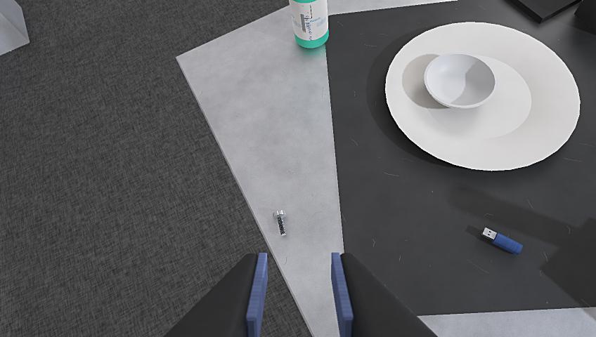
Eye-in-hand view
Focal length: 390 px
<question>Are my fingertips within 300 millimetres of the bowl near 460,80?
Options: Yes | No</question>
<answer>No</answer>
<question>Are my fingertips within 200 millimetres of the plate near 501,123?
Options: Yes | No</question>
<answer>No</answer>
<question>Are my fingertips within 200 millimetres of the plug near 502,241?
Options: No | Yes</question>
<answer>No</answer>
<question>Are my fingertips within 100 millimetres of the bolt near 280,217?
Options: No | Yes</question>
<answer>No</answer>
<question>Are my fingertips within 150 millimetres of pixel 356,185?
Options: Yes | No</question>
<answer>No</answer>
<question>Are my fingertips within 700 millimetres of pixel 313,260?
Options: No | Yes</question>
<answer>Yes</answer>
